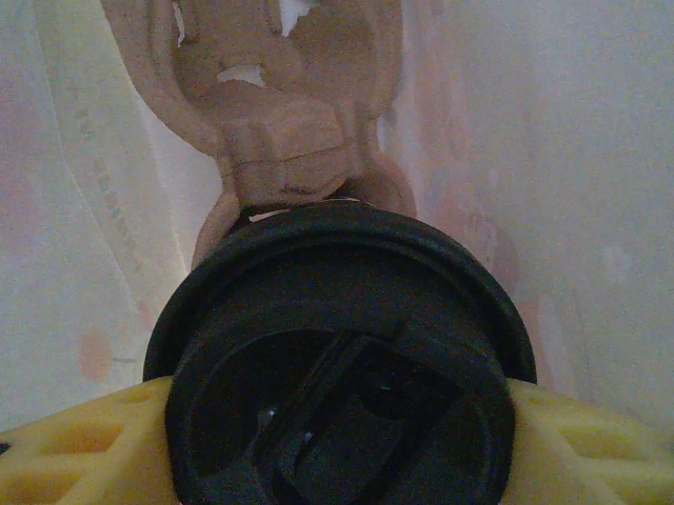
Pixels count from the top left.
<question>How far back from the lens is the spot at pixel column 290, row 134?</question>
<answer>About 14.3 centimetres from the camera.</answer>
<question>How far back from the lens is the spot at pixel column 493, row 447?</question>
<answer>About 7.7 centimetres from the camera.</answer>
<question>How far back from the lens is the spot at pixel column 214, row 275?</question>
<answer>About 8.3 centimetres from the camera.</answer>
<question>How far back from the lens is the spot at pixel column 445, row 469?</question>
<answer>About 7.9 centimetres from the camera.</answer>
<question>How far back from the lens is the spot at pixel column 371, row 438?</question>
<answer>About 7.8 centimetres from the camera.</answer>
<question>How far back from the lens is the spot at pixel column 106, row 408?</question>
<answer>About 7.6 centimetres from the camera.</answer>
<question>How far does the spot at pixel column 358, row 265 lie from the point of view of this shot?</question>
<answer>7.8 centimetres.</answer>
